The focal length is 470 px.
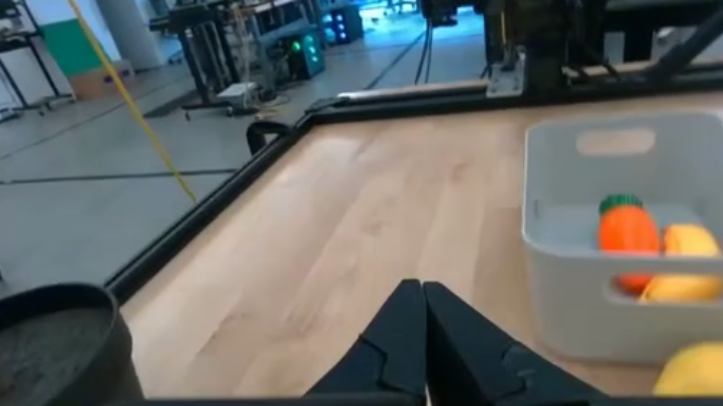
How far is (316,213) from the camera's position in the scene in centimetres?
49.2

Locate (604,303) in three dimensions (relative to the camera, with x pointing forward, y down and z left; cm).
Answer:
(22.8, 5.1, -12.3)

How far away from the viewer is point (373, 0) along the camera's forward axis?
207.62 inches

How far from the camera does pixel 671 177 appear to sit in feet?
1.170

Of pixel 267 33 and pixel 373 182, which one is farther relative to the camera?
pixel 267 33

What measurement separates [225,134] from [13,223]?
1532 millimetres

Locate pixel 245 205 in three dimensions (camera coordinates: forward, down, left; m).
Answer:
(0.547, 0.003, 0.133)

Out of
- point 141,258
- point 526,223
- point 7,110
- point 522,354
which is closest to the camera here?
point 522,354

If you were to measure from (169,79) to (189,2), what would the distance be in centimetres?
175.4

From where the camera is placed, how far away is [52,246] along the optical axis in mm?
2613

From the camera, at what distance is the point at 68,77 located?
223.38 inches

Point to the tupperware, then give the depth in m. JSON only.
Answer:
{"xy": [654, 233], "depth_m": 0.296}

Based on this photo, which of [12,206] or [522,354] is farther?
[12,206]

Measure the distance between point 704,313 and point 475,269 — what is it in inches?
6.33

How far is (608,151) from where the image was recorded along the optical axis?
0.371 metres

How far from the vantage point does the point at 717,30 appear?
0.539 metres

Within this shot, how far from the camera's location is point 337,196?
52.0 centimetres

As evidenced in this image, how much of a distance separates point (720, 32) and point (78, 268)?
2.606 metres
